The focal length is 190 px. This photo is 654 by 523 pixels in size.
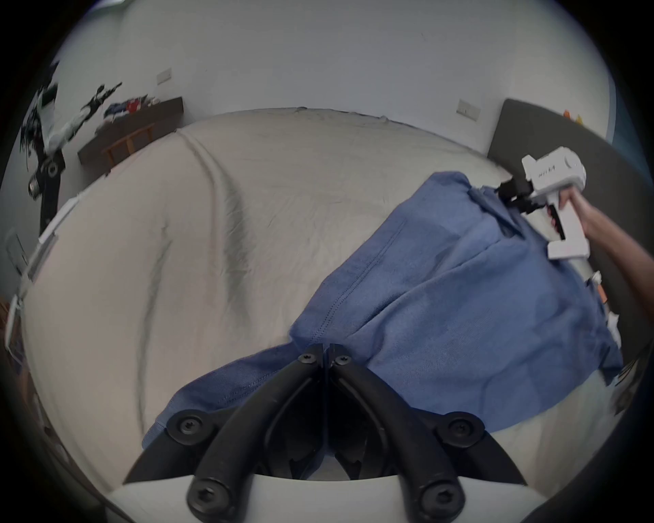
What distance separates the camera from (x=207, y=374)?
0.088 meters

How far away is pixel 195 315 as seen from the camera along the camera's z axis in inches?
4.34

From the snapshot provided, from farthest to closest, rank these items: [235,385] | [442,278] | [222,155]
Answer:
1. [222,155]
2. [442,278]
3. [235,385]

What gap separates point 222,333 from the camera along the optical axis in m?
0.106

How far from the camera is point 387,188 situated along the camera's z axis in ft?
0.828

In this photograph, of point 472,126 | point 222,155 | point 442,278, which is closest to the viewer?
point 442,278

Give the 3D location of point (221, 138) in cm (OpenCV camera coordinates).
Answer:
(-29.6, -35.0, 41.9)

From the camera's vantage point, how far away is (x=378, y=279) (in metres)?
0.145

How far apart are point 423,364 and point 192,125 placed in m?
1.313

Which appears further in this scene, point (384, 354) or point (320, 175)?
point (320, 175)

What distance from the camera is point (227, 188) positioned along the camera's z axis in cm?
21.6

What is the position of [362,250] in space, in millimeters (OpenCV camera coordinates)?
(30, -11, 163)

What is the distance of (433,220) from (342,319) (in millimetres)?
167

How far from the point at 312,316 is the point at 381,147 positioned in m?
0.457

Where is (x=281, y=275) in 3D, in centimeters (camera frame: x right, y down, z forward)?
(-3.4, 1.0, 14.0)

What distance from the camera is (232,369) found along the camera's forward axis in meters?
0.094

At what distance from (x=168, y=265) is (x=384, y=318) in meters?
0.181

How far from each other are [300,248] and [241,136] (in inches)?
18.14

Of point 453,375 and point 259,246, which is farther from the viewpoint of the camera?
point 259,246

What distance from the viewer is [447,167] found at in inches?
15.36

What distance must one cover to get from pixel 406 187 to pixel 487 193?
0.610 ft

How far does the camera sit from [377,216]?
20.3 centimetres

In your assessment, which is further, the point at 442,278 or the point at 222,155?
the point at 222,155
